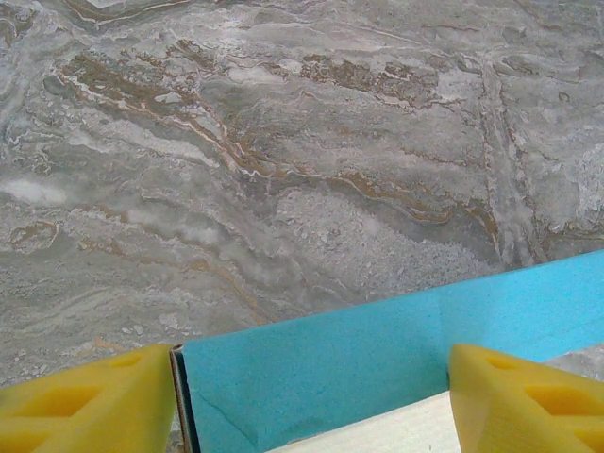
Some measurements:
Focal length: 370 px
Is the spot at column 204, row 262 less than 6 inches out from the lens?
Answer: No
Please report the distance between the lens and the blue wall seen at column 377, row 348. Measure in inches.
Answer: The depth is 3.6 inches.
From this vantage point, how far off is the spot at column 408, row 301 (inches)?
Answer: The spot at column 408, row 301 sits about 3.8 inches away.
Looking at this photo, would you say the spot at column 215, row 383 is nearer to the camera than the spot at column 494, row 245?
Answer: Yes
